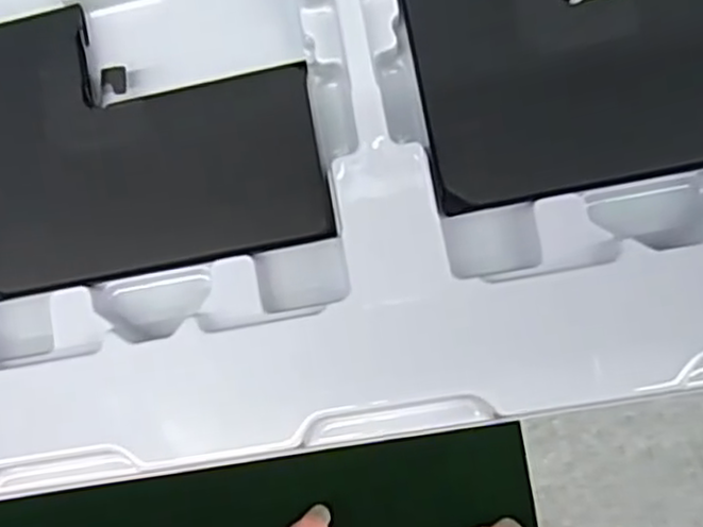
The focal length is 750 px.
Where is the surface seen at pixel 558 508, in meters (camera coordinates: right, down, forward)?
(0.050, 0.060, 0.186)

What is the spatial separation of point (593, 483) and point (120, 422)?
115 mm

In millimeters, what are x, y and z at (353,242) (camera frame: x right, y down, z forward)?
(0, -4, 146)

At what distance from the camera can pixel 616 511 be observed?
0.186 meters

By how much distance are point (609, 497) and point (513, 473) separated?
2.3cm

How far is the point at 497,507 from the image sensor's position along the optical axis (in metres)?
0.186

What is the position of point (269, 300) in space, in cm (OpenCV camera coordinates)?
(-1.7, 0.8, 15.5)

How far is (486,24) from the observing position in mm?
158

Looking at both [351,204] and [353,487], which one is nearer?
[351,204]

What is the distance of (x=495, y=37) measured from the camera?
0.158 m

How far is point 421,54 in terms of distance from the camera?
15.8 centimetres

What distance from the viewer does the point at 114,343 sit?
0.473 feet

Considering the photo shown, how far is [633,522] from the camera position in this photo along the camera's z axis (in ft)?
0.608

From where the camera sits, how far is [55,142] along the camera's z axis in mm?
157

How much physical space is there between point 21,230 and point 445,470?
0.115 m

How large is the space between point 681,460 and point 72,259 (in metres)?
0.150

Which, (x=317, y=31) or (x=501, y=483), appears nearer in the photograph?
(x=317, y=31)

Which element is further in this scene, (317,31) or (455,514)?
(455,514)

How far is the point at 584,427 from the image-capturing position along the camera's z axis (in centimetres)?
18.8

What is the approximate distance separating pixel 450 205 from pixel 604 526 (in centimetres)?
9.1
